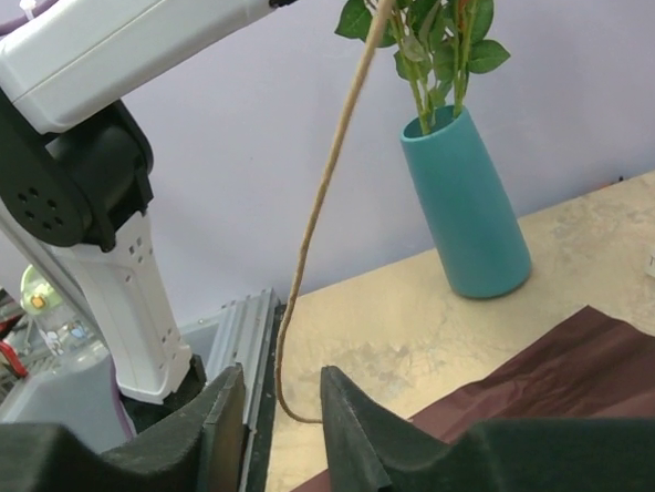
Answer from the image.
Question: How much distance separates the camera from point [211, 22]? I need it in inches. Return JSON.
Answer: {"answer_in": 8.9}

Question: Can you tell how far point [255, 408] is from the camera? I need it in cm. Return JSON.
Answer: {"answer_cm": 59.6}

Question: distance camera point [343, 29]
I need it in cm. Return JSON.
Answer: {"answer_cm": 40.7}

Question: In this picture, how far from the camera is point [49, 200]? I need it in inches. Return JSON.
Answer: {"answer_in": 11.8}

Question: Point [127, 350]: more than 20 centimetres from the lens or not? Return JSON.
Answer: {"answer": true}

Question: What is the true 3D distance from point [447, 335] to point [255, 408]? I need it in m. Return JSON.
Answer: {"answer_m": 0.253}

